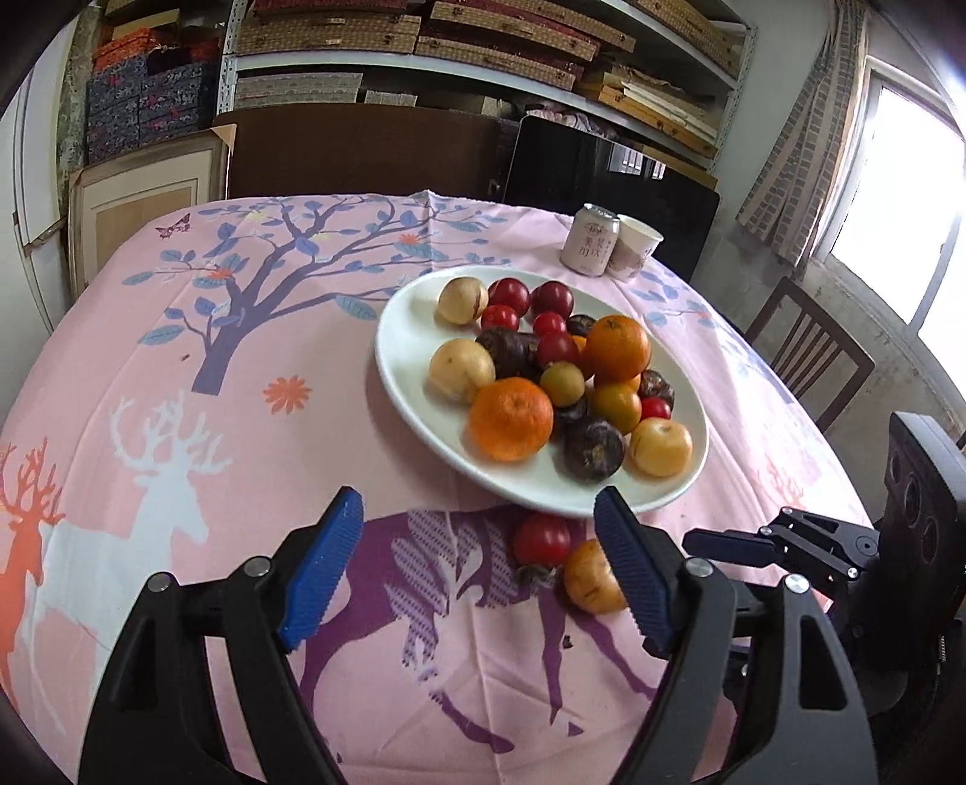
the small orange at (511, 415)_width:
4.6 cm
the paper cup at (639, 238) distance from the small orange at (511, 415):
39.2 cm
greater camera distance (the paper cup at (639, 238), the small orange at (511, 415)):
the paper cup
the red tomato at (541, 541) z distance from camera:
16.8 cm
